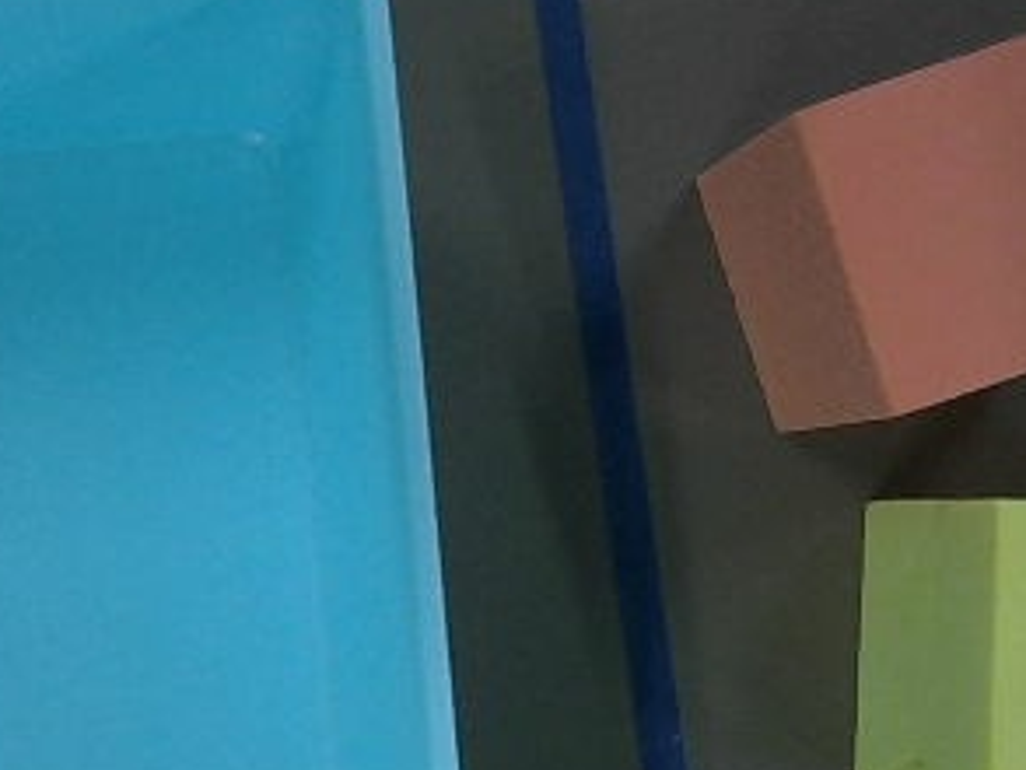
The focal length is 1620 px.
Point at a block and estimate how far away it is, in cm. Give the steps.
Location: (940, 232)
Opposite edges: (891, 82), (988, 382)
Size in the image = √((988 − 891)² + (382 − 82)²) = 315 px
Actual size ≈ 6.0 cm
Distance from the camera = focal length × actual size / size in the image = 1620 × 6.0 / 315 = 30.9 cm
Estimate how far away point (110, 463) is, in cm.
35.3
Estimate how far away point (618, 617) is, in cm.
36.4
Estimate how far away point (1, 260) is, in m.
0.351
